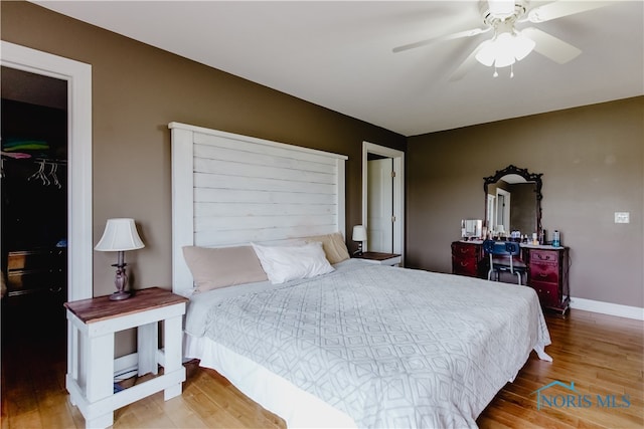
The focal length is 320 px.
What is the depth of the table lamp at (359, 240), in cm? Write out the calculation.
Opposite edges: (360, 224), (360, 255)
True span ≈ 39.2 cm
Apparent span = 255 − 224 = 31 px
Distance = focal length × true span ÷ apparent span = 320 × 39.2 ÷ 31 = 404.6 cm
